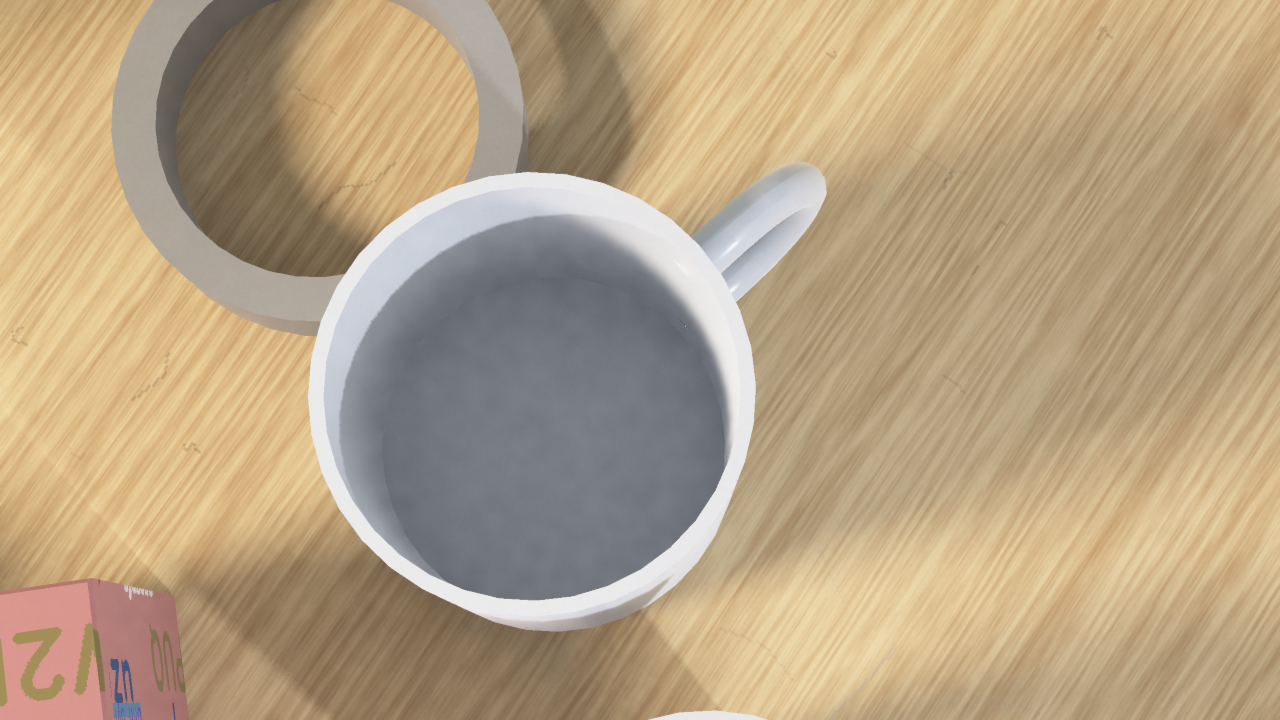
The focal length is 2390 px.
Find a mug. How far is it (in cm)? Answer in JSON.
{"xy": [547, 389], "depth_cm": 57.1}
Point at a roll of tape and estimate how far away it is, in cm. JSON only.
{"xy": [153, 134], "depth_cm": 56.0}
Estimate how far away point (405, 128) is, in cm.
58.4
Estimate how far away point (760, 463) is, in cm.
57.2
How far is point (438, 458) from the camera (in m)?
0.57
